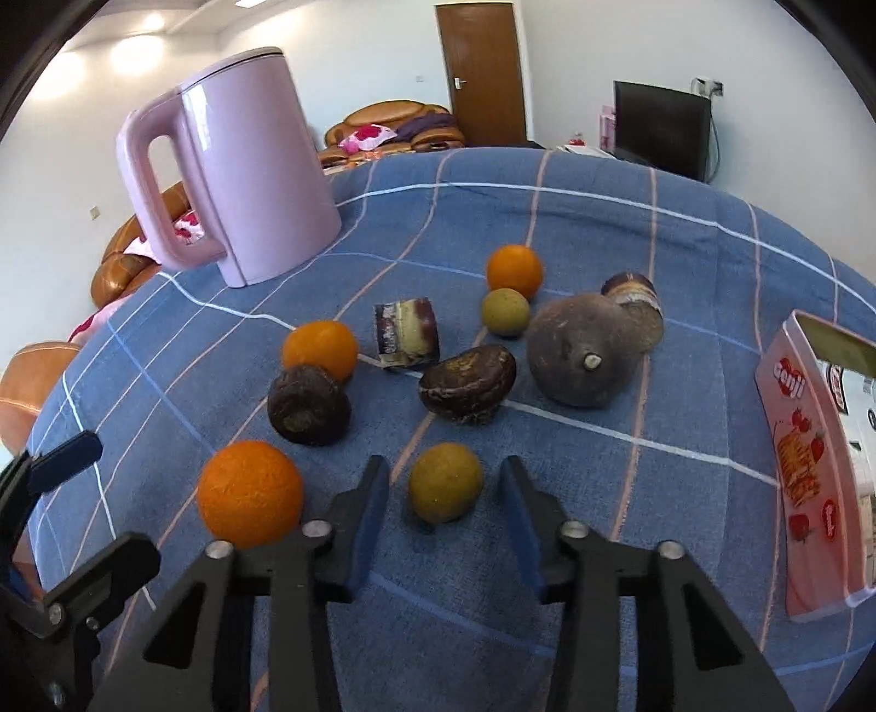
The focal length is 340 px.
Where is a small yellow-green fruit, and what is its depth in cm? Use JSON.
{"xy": [447, 489], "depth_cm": 10.7}
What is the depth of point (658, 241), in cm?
18.5
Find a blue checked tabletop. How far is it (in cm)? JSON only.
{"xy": [630, 230], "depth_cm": 19.4}
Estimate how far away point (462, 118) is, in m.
3.091
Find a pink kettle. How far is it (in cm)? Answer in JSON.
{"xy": [247, 165], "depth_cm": 19.9}
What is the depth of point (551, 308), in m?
0.133
